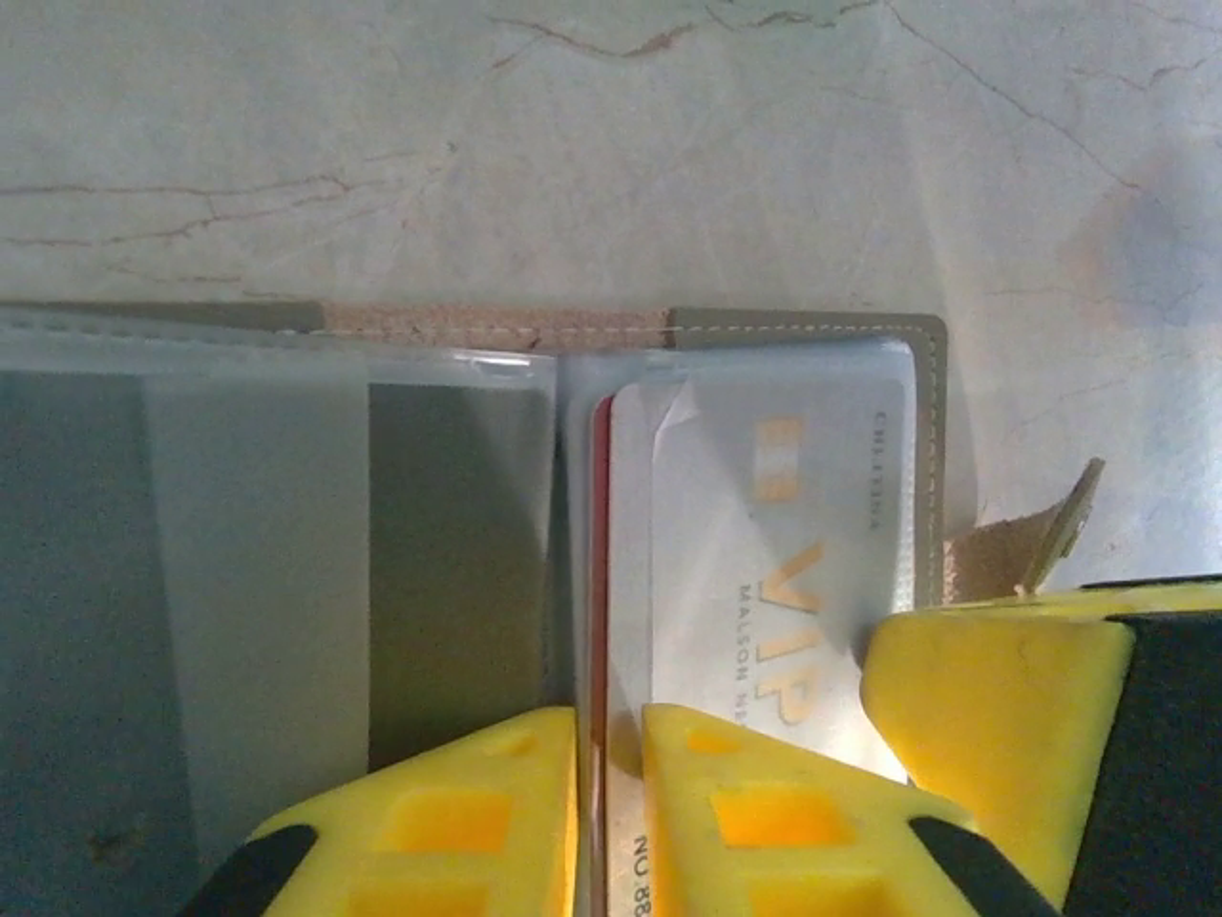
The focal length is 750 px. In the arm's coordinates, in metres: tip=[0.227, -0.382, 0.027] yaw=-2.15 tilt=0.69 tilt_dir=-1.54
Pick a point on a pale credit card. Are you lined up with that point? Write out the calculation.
Pale credit card: at (783, 535)
Going straight down, the gripper lands at: (606, 744)
Error right in the image ≈ 0.027 m
Error up in the image ≈ 0.024 m
Image right, in the arm's axes = (cos(yaw), sin(yaw)) = (cos(-2.15), sin(-2.15)) = (-0.547, -0.837)
Image up, in the arm's axes = (-sin(yaw), cos(yaw)) = (0.837, -0.547)
Move = error right × image right + error up × image up = 0.027 × (-0.547, -0.837) + 0.024 × (0.837, -0.547) = (0.005, -0.036) m
Target = tip + move = (0.227, -0.382) + (0.005, -0.036) = (0.232, -0.418) m
Distance to move = √(0.005² + (-0.036)²) = 0.036 m
Lined up (within 0.02 m)? 0.036 ≥ 0.02, so no
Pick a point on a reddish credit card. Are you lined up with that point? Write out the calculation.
Reddish credit card: at (600, 554)
Going straight down, the gripper lands at: (606, 744)
Error right in the image ≈ -0.002 m
Error up in the image ≈ 0.025 m
Image right, in the arm's axes = (cos(yaw), sin(yaw)) = (cos(-2.15), sin(-2.15)) = (-0.547, -0.837)
Image up, in the arm's axes = (-sin(yaw), cos(yaw)) = (0.837, -0.547)
Move = error right × image right + error up × image up = -0.002 × (-0.547, -0.837) + 0.025 × (0.837, -0.547) = (0.022, -0.012) m
Target = tip + move = (0.227, -0.382) + (0.022, -0.012) = (0.249, -0.394) m
Distance to move = √(0.022² + (-0.012)²) = 0.025 m
Lined up (within 0.02 m)? 0.025 ≥ 0.02, so no
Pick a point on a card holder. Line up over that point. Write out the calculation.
Card holder: at (449, 554)
Going straight down, the gripper lands at: (606, 744)
Error right in the image ≈ -0.018 m
Error up in the image ≈ 0.025 m
Image right, in the arm's axes = (cos(yaw), sin(yaw)) = (cos(-2.15), sin(-2.15)) = (-0.547, -0.837)
Image up, in the arm's axes = (-sin(yaw), cos(yaw)) = (0.837, -0.547)
Move = error right × image right + error up × image up = -0.018 × (-0.547, -0.837) + 0.025 × (0.837, -0.547) = (0.031, 0.001) m
Target = tip + move = (0.227, -0.382) + (0.031, 0.001) = (0.258, -0.381) m
Distance to move = √(0.031² + 0.001²) = 0.031 m
Lined up already (within 0.02 m)? 0.031 ≥ 0.02, so no
